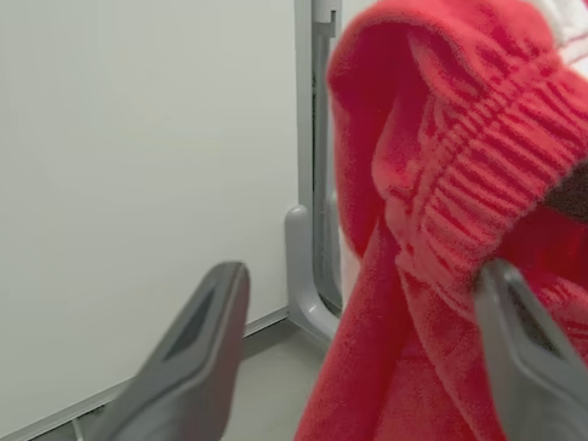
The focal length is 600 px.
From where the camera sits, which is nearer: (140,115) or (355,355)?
(355,355)

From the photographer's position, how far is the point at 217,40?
696 millimetres

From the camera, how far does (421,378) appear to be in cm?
15.0

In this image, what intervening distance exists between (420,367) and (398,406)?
15mm

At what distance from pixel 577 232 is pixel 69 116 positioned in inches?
23.07

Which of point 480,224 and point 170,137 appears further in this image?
point 170,137

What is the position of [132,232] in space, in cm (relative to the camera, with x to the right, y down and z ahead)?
(-18.2, 1.4, 71.4)

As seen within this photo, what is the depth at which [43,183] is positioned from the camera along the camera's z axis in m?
0.637

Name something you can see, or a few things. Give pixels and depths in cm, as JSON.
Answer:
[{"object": "hanging cloth", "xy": [450, 181], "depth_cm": 9.6}]

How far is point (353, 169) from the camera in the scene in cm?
12.7

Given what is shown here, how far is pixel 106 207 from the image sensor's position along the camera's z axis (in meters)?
0.686

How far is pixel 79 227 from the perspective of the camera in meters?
0.675

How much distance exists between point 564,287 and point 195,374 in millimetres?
81

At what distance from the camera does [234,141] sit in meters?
0.754

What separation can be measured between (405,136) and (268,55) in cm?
65.8

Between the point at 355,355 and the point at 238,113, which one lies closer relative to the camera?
the point at 355,355

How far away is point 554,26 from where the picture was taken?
0.305 feet

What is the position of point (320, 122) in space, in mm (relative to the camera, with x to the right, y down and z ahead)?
(39, -133, 816)
